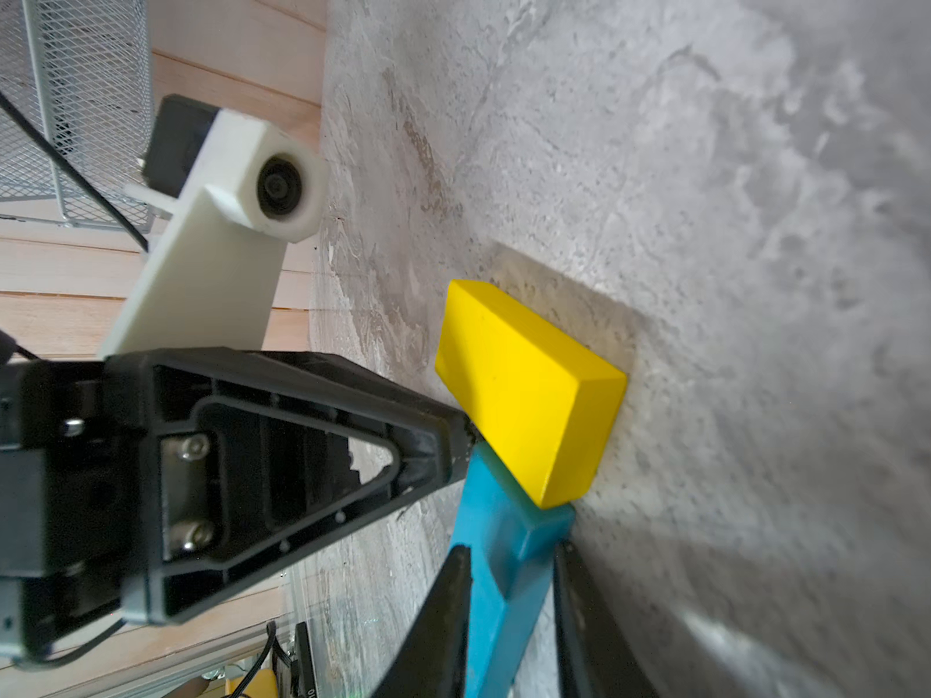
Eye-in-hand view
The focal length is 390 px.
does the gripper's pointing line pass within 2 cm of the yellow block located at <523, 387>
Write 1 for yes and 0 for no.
0

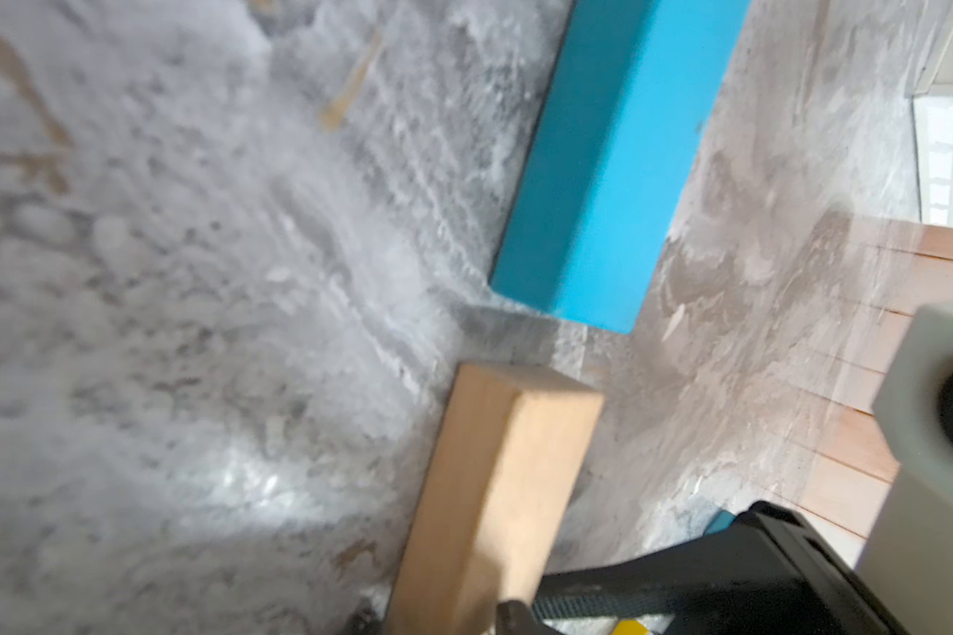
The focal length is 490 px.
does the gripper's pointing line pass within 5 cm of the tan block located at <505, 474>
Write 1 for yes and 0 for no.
1

